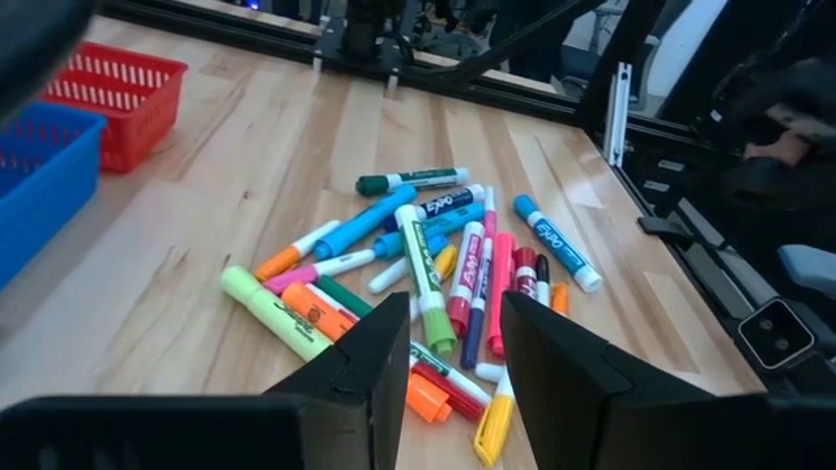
If you faced the camera, which of your ears, left or right, would be farther from the blue basket at pixel <50, 135>? Format: JSON
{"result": "left"}
Suppose a robot drags the blue basket at pixel <50, 135> a little to the left. Relative to the image, is that toward the centre or away from the centre? Format: JSON
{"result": "away from the centre"}
